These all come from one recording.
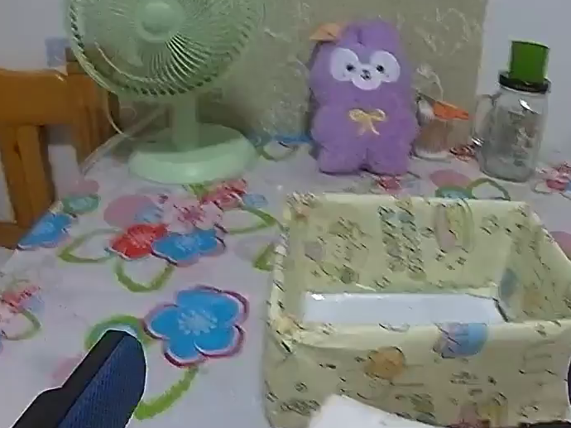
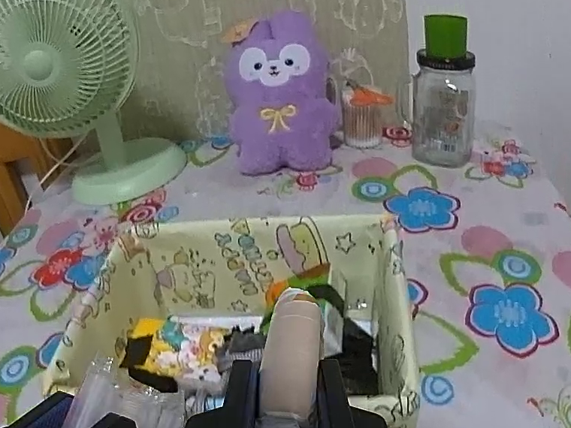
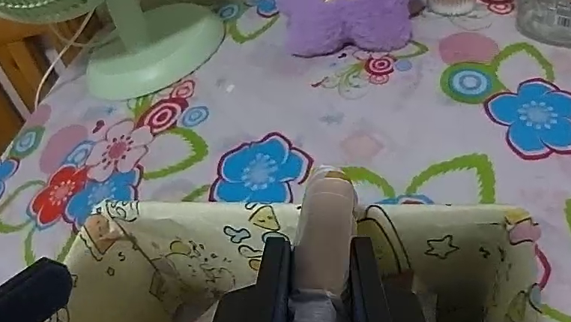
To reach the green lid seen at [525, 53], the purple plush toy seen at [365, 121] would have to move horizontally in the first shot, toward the right.
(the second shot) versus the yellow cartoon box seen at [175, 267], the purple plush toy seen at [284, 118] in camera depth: farther
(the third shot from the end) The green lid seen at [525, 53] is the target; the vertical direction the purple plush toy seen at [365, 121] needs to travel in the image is up.
